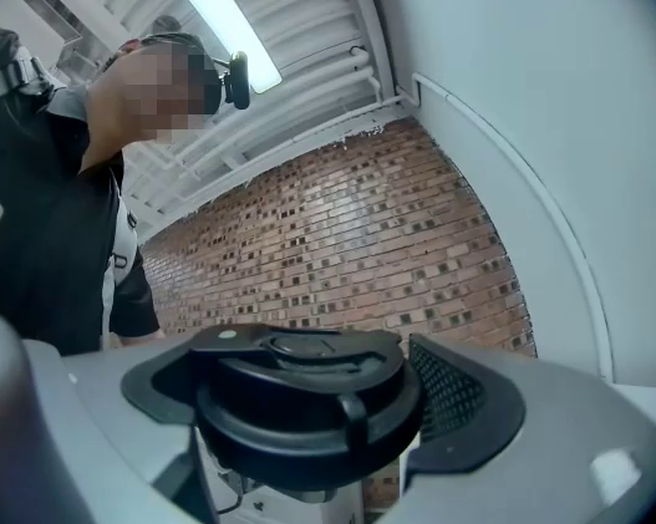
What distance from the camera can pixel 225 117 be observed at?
4.257 feet

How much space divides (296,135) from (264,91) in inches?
29.51

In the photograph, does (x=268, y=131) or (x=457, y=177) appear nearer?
(x=457, y=177)

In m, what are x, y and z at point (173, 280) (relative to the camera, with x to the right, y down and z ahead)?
(-1.465, 0.209, 1.476)

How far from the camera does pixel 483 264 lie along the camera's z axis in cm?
75.1

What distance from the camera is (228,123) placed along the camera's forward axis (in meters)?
1.143

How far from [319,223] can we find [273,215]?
1.241 feet

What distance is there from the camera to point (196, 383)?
0.071 metres

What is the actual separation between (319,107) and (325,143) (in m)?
0.460

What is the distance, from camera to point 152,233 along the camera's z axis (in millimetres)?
2065

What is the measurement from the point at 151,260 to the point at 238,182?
1590 millimetres

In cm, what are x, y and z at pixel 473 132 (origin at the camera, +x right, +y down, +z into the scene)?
(68.9, -57.3, 64.0)

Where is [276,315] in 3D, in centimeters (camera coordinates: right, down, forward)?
(-28.1, 30.3, 101.9)

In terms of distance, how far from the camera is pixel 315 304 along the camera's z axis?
0.968m

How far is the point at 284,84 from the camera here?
3.230 ft

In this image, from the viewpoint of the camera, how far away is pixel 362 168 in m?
1.138

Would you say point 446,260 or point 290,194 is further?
point 290,194

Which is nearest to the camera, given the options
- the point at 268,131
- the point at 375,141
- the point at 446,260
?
the point at 446,260

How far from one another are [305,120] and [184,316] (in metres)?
2.056

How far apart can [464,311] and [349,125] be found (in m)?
1.527

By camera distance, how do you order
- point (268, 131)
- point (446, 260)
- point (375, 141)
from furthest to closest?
point (268, 131) > point (375, 141) > point (446, 260)

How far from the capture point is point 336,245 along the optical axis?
103.1cm

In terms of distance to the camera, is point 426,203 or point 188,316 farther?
point 188,316
